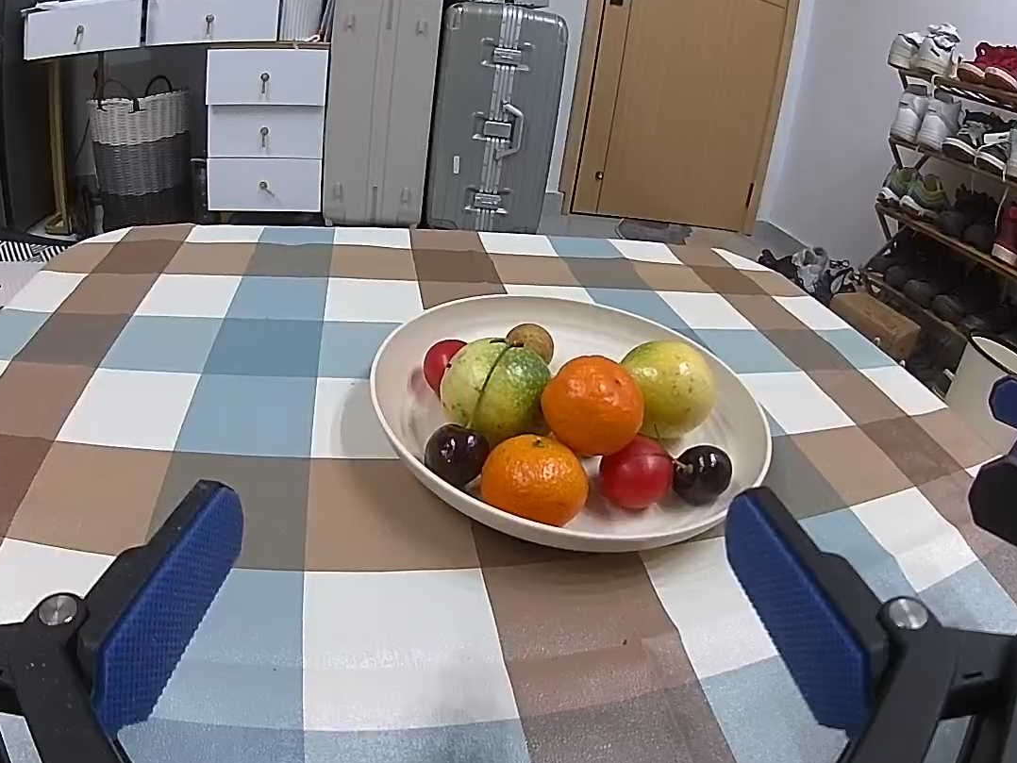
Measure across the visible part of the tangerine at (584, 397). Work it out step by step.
Actual size ~ 4.6 cm
Edge pixels: (557, 372), (630, 440)
Size in the image = sqrt((630 - 557)**2 + (440 - 372)**2) = 100 px
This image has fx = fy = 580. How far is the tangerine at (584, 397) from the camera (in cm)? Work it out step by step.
Distance = focal length * actual size / size in the image = 580 * 4.6 / 100 = 26.7 cm
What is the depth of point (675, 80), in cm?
269.7
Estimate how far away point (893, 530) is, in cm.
26.3
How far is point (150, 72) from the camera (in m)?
2.144
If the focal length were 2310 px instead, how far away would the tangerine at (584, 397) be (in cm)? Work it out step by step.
Distance = focal length * actual size / size in the image = 2310 * 4.6 / 100 = 106.3 cm
